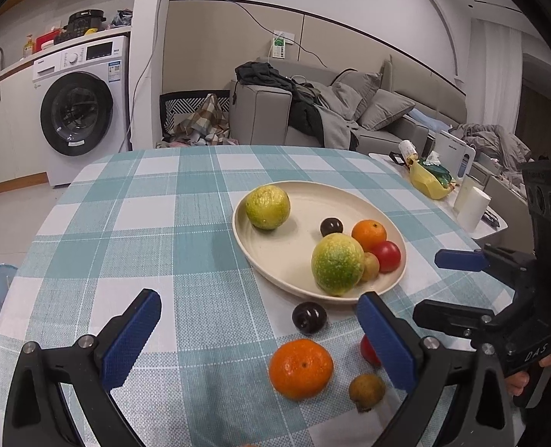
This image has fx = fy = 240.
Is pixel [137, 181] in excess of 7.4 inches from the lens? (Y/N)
Y
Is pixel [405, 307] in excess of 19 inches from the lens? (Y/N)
N
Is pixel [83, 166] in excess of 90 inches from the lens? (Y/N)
N
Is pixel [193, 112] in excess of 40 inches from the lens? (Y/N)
Y
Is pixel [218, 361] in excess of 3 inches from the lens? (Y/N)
Y
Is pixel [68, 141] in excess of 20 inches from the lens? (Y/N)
Y
